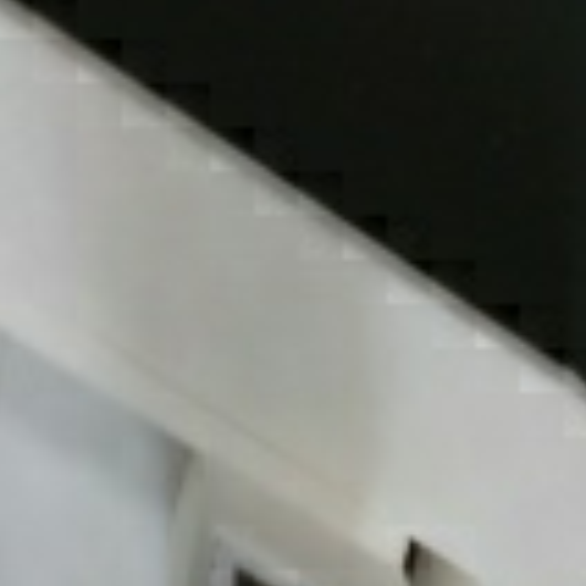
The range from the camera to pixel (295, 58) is 15 centimetres.
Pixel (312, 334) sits 13 centimetres from the camera.
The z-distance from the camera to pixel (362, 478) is 13 centimetres.
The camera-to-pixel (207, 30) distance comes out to 15 centimetres.
